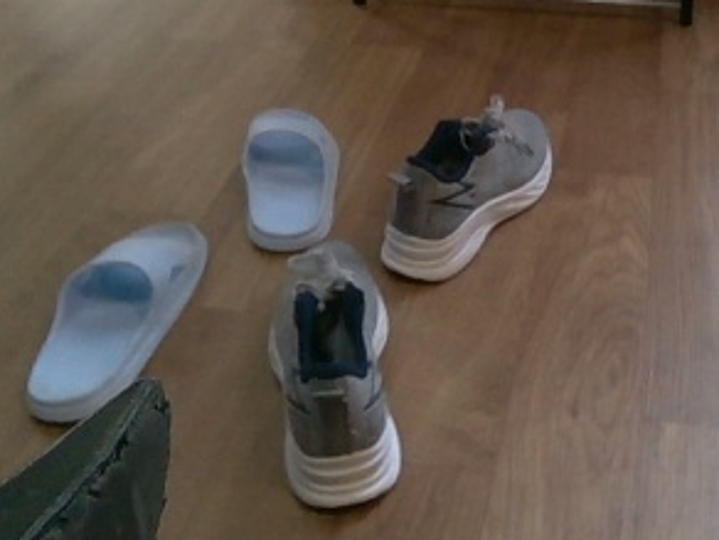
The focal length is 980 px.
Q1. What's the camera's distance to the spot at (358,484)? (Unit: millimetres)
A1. I'd estimate 735 mm.

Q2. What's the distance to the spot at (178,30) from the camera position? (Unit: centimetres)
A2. About 147.5 cm from the camera.

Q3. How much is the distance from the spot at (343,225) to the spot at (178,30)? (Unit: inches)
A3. roughly 23.4 in

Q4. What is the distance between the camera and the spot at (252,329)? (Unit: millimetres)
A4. The spot at (252,329) sits about 909 mm away.

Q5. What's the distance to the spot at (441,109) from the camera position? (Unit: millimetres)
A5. The camera is 1233 mm from the spot at (441,109).

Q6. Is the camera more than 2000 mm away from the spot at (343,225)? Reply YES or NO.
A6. NO

